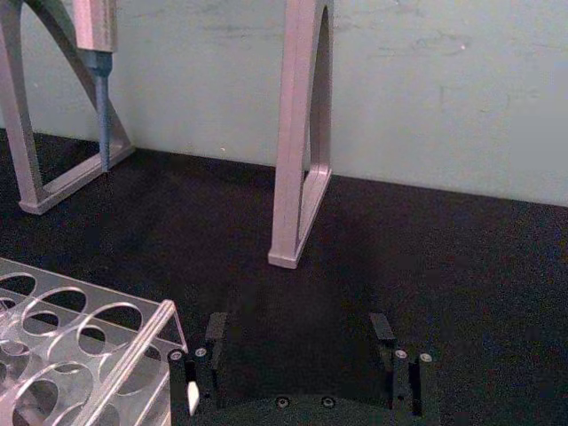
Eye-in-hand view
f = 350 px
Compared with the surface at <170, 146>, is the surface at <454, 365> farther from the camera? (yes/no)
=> No.
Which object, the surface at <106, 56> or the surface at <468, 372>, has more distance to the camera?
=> surface at <106, 56>
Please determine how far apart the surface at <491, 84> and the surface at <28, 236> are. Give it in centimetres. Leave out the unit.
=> 47.6
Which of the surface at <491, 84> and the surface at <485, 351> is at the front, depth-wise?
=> surface at <485, 351>
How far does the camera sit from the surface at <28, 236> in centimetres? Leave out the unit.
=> 34.0
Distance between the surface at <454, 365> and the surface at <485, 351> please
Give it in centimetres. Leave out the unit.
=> 2.6
